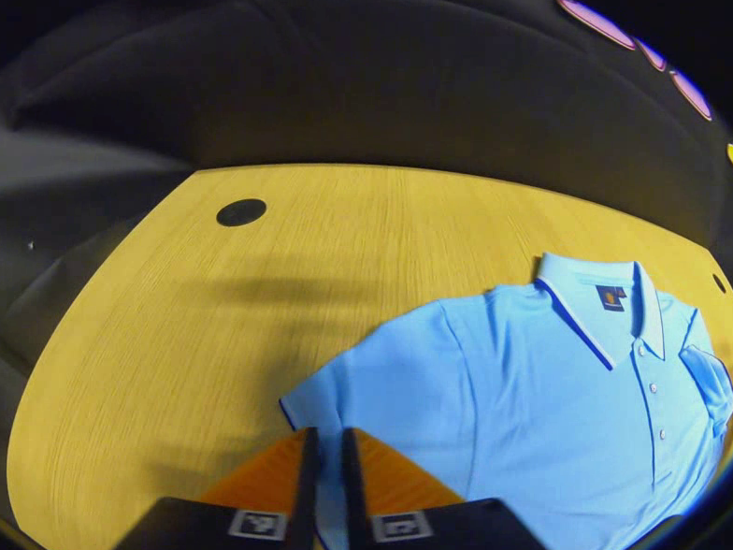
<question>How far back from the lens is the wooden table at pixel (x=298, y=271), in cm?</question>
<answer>22.5 cm.</answer>
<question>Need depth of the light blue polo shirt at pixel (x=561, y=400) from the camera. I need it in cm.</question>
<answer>14.1 cm.</answer>
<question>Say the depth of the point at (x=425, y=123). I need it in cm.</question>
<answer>29.1 cm.</answer>
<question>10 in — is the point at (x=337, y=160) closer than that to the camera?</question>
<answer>No.</answer>
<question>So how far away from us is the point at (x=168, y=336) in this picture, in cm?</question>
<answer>17.4 cm.</answer>
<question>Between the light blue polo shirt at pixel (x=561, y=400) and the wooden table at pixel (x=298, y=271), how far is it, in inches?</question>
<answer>8.3 in.</answer>
